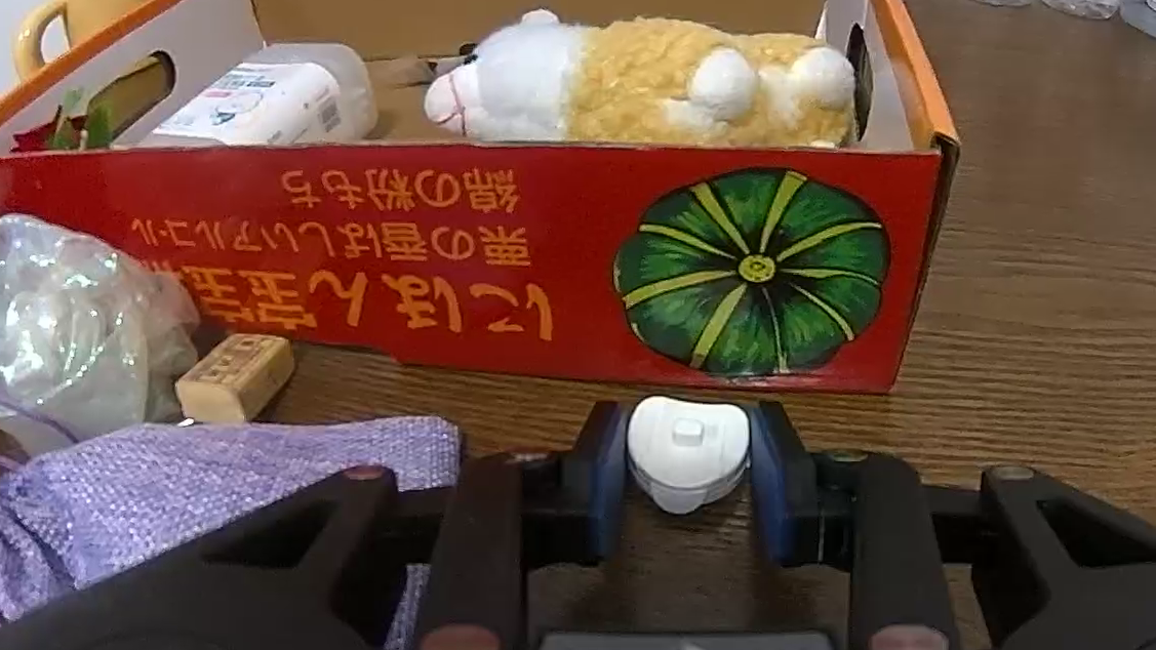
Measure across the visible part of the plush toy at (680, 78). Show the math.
Actual size ≈ 13.5 cm
Opposite edges: (445, 73), (854, 82)
Apparent size = √((854 − 445)² + (82 − 73)²) = 409 px
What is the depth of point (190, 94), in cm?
32.7
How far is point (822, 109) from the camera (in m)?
0.233
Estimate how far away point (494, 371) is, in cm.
19.4
